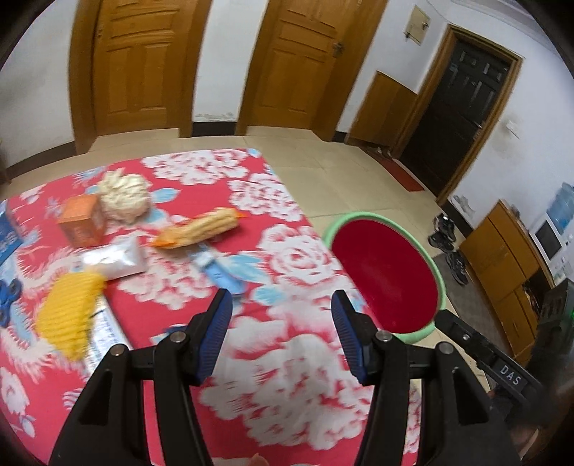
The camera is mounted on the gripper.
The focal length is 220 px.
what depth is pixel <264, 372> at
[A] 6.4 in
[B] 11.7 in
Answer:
[A]
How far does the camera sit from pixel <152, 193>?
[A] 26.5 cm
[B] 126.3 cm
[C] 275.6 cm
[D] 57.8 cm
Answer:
[A]
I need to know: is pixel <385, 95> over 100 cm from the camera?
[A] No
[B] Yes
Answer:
[B]
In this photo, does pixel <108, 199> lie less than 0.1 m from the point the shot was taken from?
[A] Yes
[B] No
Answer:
[B]
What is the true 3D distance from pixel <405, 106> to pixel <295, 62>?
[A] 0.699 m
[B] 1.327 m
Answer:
[B]
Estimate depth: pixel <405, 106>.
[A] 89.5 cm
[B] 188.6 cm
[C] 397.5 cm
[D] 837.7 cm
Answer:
[B]
